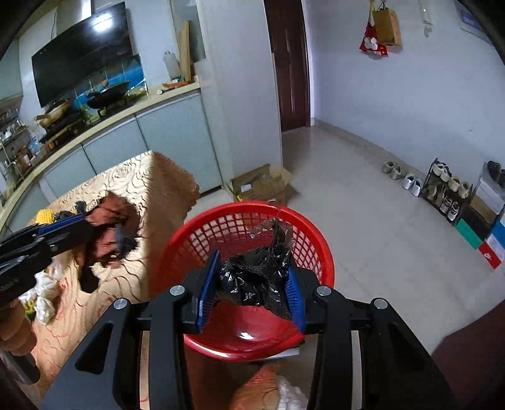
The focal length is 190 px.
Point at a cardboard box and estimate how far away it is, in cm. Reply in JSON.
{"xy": [265, 183], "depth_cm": 103.4}
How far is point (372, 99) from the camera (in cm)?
131.1
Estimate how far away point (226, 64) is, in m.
0.675
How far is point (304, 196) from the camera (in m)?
1.264
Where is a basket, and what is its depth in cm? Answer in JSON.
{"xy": [227, 221], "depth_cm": 28.4}
